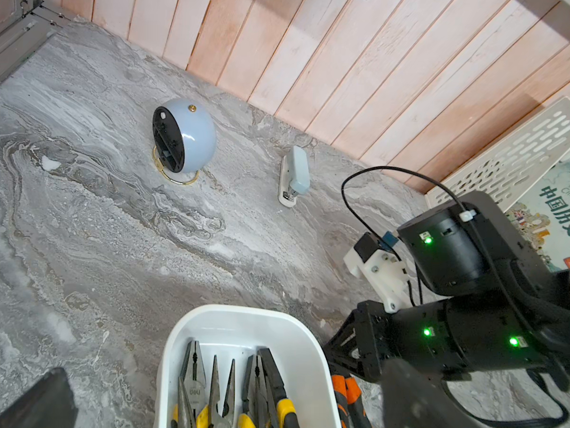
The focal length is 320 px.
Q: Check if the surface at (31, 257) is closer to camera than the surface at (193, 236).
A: Yes
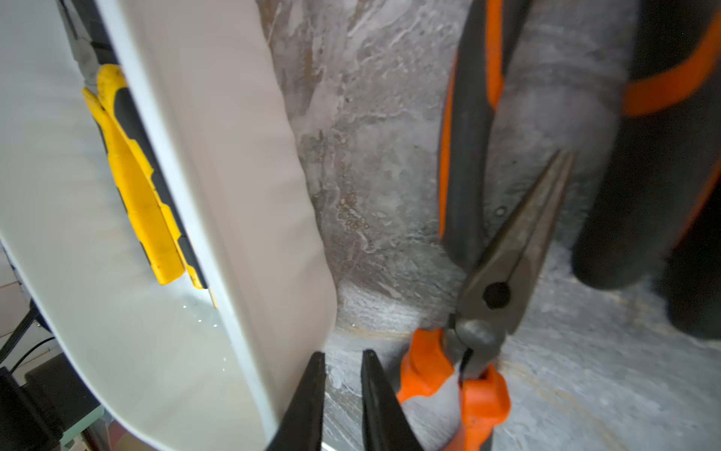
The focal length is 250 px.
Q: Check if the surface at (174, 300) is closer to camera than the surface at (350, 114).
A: No
